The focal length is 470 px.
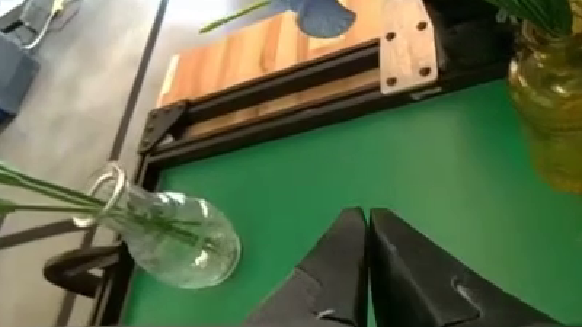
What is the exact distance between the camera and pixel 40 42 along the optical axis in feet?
11.523

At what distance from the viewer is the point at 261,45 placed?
1.822ft

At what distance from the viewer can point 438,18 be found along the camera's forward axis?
342 mm

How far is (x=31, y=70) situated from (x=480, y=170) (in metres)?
3.483

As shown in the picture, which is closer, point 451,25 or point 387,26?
point 451,25

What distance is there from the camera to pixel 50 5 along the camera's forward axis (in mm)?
3695

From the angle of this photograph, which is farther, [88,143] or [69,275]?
[88,143]

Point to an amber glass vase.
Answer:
[573,102]

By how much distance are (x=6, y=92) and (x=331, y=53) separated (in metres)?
3.158

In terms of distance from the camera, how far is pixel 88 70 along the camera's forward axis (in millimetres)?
2863

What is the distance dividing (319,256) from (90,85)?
2.927 metres

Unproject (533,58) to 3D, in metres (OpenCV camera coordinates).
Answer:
(0.123, -0.053, 0.229)

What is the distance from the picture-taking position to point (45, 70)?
319.5cm

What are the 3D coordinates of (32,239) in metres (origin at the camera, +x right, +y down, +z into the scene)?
(-1.178, 0.344, 2.236)

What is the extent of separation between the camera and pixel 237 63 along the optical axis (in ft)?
1.829

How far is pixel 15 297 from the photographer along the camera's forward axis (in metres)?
2.081

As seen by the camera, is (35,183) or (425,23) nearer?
(35,183)

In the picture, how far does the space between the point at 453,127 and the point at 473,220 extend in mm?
81
